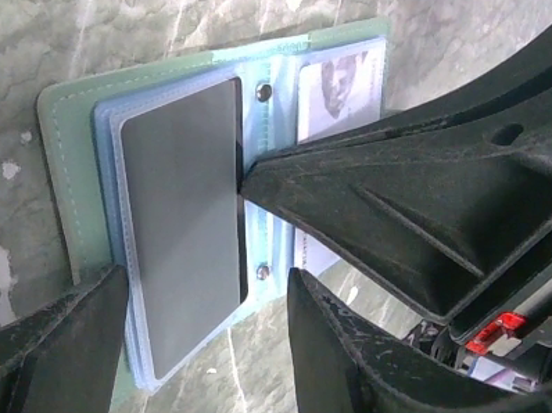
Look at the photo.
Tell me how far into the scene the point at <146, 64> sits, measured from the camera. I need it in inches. Approx. 5.8in
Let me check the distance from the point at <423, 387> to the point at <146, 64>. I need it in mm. Approx. 112mm
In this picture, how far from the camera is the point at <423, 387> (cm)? Approx. 7.3cm
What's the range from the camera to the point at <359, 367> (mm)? Approx. 82mm
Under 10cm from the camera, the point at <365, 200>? No
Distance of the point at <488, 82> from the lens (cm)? Approx. 17.3cm
